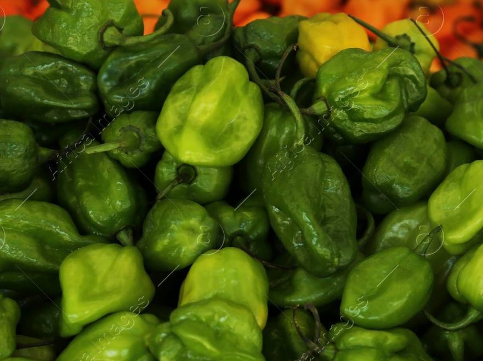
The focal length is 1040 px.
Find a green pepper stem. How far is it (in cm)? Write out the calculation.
Pixel: (458, 323)
Edge pixels: (432, 322), (482, 317)
Apparent size = √((482 - 432)² + (322 - 317)²) = 50 px
Real size ≈ 1.9 cm
Depth = focal length × real size / apparent size = 1040 × 1.9 / 50 = 39.5 cm
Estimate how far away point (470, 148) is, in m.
0.43
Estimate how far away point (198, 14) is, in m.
0.45
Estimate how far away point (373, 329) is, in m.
0.37
